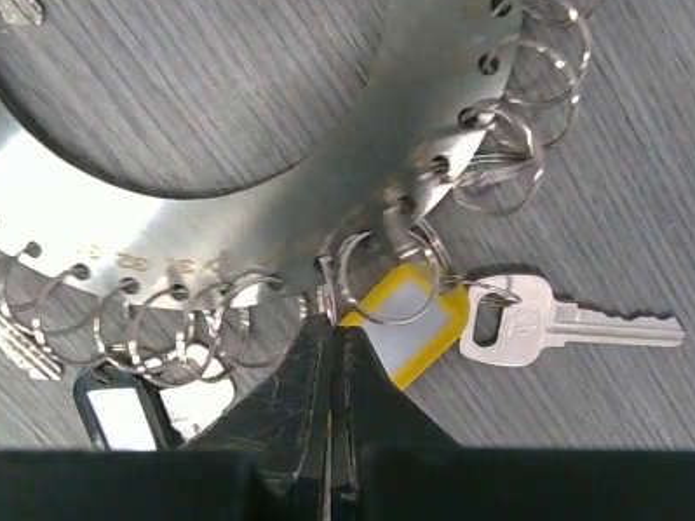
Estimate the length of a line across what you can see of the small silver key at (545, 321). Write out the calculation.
Real size: about 4.9 cm
Endpoints: (467, 321), (676, 321)
Apparent size = 676 - 467 = 209 px
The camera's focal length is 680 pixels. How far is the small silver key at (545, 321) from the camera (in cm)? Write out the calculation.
Depth = focal length * real size / apparent size = 680 * 4.9 / 209 = 15.9 cm
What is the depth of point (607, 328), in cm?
16.0
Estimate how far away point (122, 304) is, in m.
0.161
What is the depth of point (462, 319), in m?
0.157
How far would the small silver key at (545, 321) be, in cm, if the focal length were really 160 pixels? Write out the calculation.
Depth = focal length * real size / apparent size = 160 * 4.9 / 209 = 3.8 cm
